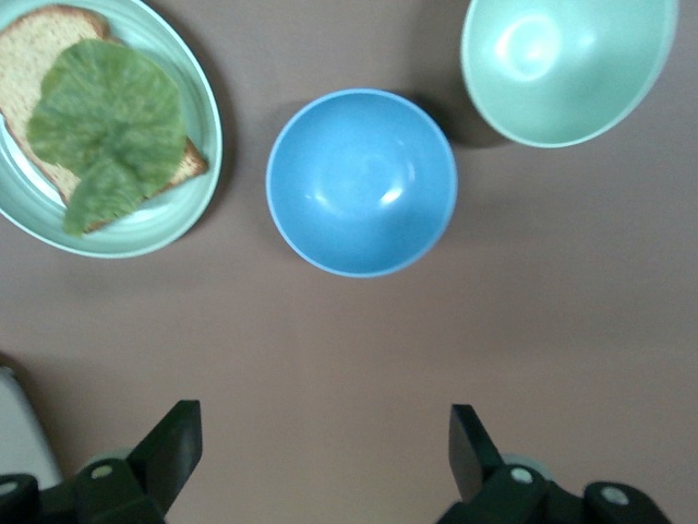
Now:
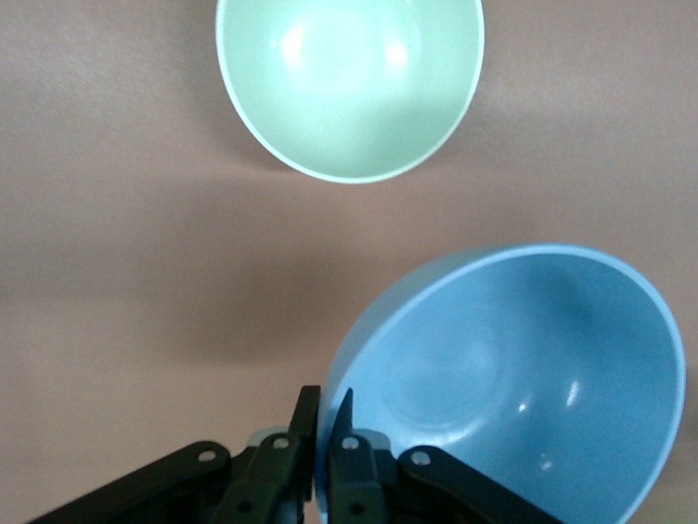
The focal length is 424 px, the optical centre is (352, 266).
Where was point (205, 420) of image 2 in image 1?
[420, 361]
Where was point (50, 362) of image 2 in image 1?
[309, 321]
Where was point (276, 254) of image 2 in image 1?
[477, 217]
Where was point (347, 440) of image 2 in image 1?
on the gripper
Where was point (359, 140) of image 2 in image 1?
[553, 113]
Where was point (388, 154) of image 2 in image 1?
[583, 120]
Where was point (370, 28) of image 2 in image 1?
[556, 21]
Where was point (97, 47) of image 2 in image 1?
[348, 76]
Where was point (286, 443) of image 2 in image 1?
on the gripper
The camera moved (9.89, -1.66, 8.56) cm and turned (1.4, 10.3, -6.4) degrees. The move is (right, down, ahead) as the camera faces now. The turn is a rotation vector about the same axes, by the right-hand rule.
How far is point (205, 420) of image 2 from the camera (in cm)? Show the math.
In image 1: (420, 361)
Lens distortion: small
Without the rotation = (420, 361) rotated by (-1.4, -10.3, 6.4) degrees = (332, 374)
Disparity in x = 332 - 205 = 127 px
Pixels from centre = 332 - 352 = -20 px
Depth = (focal length * move right - pixels from centre * move ahead) / disparity = (424 * 9.89 - (-20) * 8.56) / 127 = (4193.36 - (-171.2)) / 127 = 4364.56 / 127 = 34.4 cm
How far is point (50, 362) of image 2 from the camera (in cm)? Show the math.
In image 1: (309, 321)
Lens distortion: small
Without the rotation = (309, 321) rotated by (-1.4, -10.3, 6.4) degrees = (223, 324)
Disparity in x = 223 - 50 = 173 px
Pixels from centre = 223 - 352 = -129 px
Depth = (focal length * move right - pixels from centre * move ahead) / disparity = (424 * 9.89 - (-129) * 8.56) / 173 = (4193.36 - (-1104.24)) / 173 = 5297.6 / 173 = 30.6 cm
